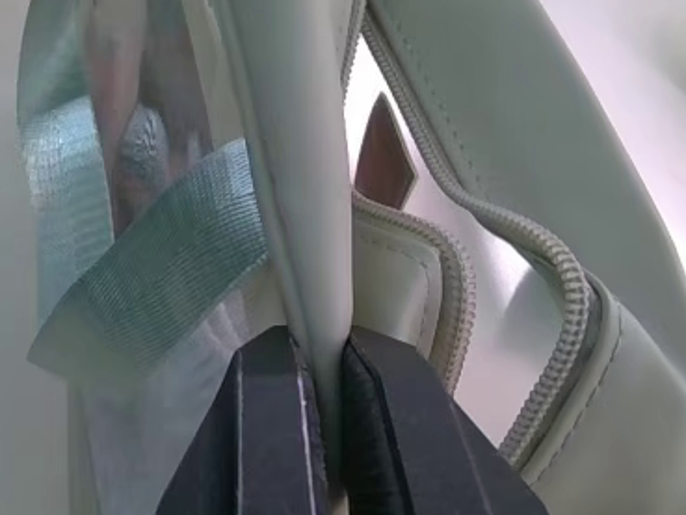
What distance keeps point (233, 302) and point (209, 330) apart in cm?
1.3

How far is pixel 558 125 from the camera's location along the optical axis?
0.130m

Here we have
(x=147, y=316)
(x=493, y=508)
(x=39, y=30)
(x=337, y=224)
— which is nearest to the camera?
(x=493, y=508)

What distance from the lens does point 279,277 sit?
0.092 meters

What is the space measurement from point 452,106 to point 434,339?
0.162 ft

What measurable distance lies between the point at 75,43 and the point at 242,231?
0.387ft

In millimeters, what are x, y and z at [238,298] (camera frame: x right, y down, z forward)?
(-17, 7, 120)

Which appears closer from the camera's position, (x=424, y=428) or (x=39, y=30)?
(x=424, y=428)

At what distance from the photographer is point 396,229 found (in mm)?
106

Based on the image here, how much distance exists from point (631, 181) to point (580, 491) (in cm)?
5.2

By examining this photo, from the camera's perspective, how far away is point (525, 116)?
0.432 feet

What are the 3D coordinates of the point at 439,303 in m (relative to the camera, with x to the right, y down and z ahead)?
(0.013, 0.007, 0.105)

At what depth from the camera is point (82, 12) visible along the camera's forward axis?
0.200 m

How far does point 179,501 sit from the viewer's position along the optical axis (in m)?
0.062

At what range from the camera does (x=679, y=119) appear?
45.6 centimetres

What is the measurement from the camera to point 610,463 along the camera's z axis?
9.9 cm

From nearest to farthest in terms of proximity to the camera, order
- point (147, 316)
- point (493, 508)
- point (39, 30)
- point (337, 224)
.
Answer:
point (493, 508) → point (337, 224) → point (147, 316) → point (39, 30)

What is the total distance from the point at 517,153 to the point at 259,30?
0.161 feet

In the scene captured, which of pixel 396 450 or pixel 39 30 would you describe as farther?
pixel 39 30

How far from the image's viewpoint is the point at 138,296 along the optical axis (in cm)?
13.5

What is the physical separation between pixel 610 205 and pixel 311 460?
0.075 meters

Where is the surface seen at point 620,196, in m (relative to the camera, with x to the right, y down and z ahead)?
(0.043, -0.009, 0.123)

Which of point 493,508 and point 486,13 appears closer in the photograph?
point 493,508
